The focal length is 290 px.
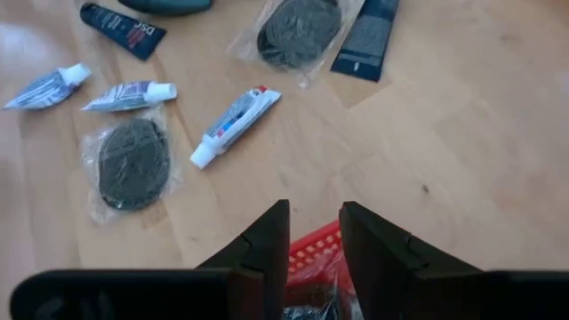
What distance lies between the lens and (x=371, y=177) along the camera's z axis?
0.233m

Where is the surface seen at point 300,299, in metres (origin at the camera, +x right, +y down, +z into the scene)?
(0.010, 0.091, 0.193)

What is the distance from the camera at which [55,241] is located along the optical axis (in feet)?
0.912

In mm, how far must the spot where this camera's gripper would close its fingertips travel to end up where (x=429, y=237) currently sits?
142

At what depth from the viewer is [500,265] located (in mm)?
195

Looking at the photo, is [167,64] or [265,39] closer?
[265,39]

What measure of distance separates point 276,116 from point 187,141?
9.1 cm

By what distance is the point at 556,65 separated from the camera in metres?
0.230

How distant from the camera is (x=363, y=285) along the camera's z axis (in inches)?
3.26

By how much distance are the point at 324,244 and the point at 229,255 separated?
130 mm

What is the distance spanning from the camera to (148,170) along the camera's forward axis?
0.272 meters

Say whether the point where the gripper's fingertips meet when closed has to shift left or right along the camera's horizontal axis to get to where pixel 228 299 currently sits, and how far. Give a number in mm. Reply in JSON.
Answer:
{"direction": "left", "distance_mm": 18}

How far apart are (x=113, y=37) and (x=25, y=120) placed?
0.147 metres

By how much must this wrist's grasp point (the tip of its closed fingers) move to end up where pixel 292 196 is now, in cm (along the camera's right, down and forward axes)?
(-0.5, 0.9, 13.2)

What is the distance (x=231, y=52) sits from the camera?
0.307 meters

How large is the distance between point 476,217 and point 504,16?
184 millimetres

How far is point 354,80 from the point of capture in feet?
0.869

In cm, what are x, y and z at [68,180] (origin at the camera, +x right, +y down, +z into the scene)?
(-22.8, 1.7, 29.9)

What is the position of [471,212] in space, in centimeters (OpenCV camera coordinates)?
(13.5, 3.6, 20.8)

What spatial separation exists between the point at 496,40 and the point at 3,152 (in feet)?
1.732

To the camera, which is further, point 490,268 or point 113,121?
point 113,121

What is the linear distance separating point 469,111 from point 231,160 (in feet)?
0.674

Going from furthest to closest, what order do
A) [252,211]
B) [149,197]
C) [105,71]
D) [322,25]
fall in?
[105,71] > [322,25] > [149,197] > [252,211]

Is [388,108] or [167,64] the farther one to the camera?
[167,64]

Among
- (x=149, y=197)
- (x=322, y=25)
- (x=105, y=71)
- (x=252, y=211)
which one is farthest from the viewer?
(x=105, y=71)

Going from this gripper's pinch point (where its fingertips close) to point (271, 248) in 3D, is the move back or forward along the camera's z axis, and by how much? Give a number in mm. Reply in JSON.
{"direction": "back", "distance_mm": 42}

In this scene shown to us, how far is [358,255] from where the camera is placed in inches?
3.35
